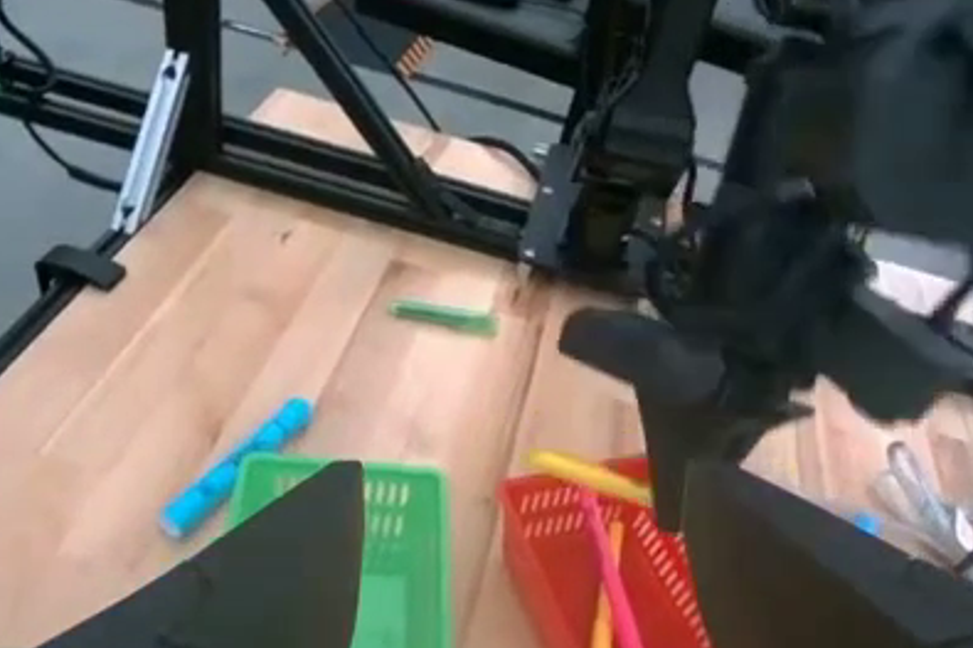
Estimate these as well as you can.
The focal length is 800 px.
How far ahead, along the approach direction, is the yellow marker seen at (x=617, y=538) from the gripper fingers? The yellow marker seen at (x=617, y=538): 32.7 centimetres.
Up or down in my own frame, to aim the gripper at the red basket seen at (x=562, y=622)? The gripper should go down.
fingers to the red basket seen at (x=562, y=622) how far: 31.6 centimetres, roughly.
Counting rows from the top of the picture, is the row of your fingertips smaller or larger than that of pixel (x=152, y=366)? The row number is larger for the fingertips.
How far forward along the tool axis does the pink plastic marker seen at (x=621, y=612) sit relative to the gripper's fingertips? Roughly 26.5 centimetres.
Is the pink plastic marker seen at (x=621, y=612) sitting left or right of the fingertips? Pretty sure it's right.
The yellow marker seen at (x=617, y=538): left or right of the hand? Right!
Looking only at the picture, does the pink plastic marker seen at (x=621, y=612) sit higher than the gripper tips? No.
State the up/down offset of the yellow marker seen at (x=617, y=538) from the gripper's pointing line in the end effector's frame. Shift 22.3 centimetres down to line up.
